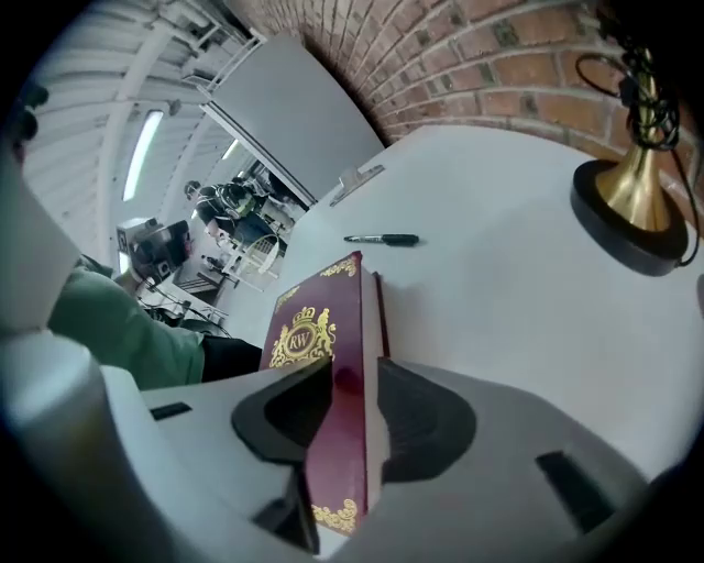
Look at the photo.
Can you tell me whether the point at (261, 308) or the point at (420, 300) is closer to the camera? Use a full sentence.
In this photo, of the point at (261, 308) and the point at (420, 300), the one closer to the camera is the point at (420, 300).
Is the camera closer to the point at (394, 152) than to the point at (283, 389)? Write 1 for yes and 0 for no.
0
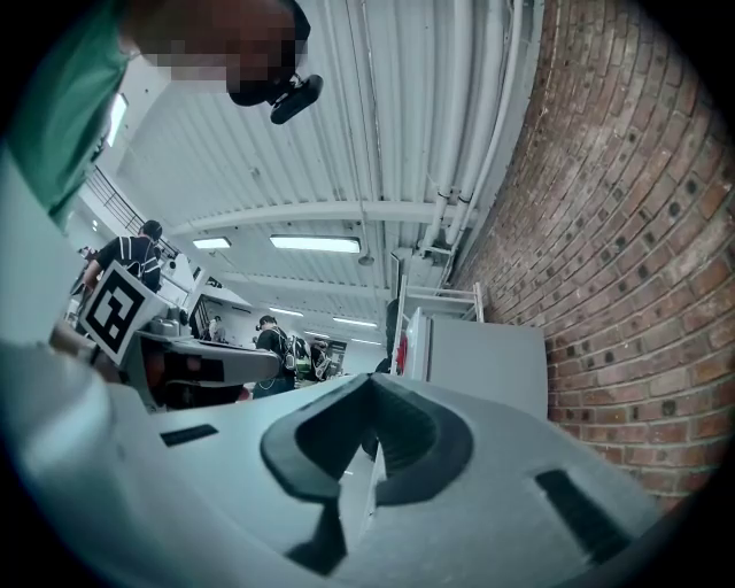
Can you tell me whether the point at (385, 149) or the point at (417, 362) is closer to the camera? Use a full sentence.
In this photo, of the point at (385, 149) and the point at (417, 362), the one closer to the camera is the point at (417, 362).
Is the camera closer to the point at (294, 254) than to the point at (480, 319)? Write 1 for yes and 0 for no.
0
